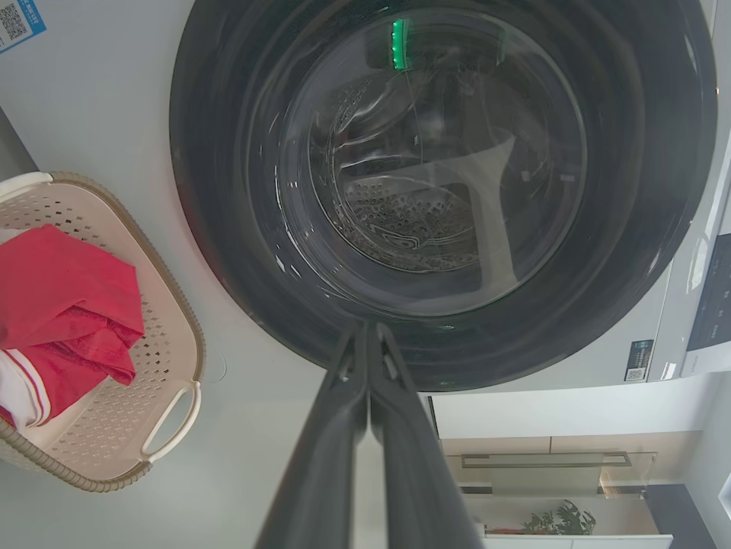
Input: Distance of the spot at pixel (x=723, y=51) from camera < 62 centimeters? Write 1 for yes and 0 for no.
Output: 1
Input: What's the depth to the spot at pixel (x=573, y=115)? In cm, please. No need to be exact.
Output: Roughly 31 centimeters from the viewpoint.
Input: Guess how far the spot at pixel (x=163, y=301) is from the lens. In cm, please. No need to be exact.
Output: 42 centimeters from the camera.
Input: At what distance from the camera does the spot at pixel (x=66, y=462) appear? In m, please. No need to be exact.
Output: Roughly 0.37 meters from the viewpoint.
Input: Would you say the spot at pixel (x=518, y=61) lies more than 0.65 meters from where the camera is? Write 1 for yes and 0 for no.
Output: 0
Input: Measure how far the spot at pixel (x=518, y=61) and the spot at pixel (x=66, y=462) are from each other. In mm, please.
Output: Roughly 577 millimeters in a straight line.
